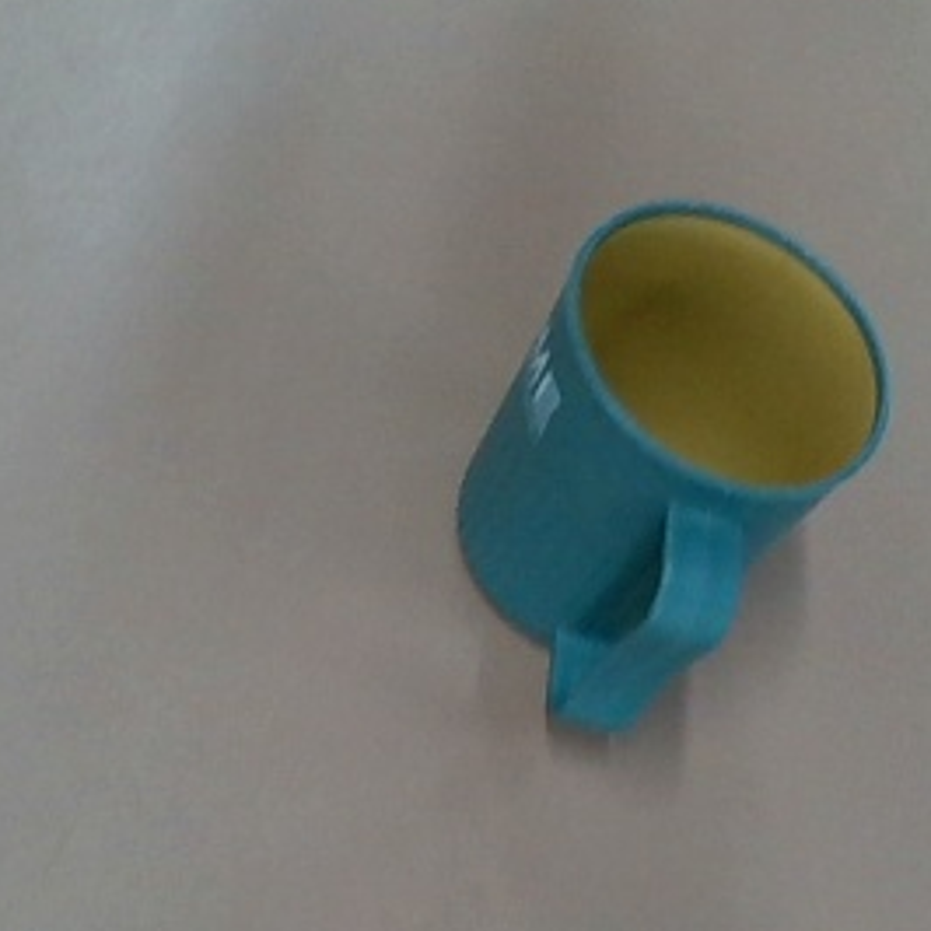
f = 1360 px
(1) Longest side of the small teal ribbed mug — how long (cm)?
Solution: 11.6 cm.
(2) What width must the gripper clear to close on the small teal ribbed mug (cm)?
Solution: 6.6 cm.
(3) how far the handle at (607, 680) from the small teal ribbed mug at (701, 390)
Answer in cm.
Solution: 7.9 cm.
